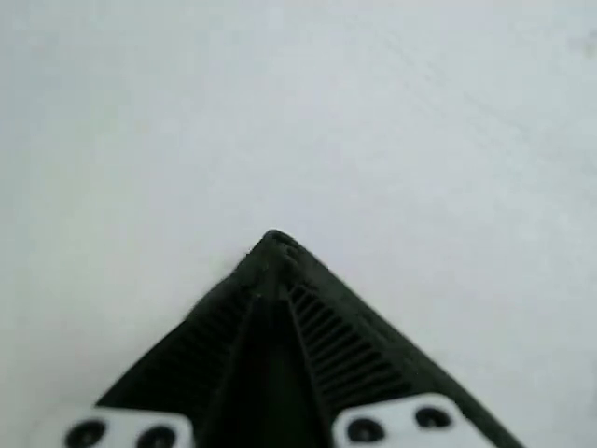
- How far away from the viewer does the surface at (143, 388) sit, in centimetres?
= 8.5
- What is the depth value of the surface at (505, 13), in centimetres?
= 19.2
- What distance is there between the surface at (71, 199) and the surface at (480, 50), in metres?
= 0.202
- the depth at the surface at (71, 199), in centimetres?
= 20.3
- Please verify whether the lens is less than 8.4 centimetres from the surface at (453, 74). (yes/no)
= No
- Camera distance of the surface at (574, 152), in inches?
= 6.5
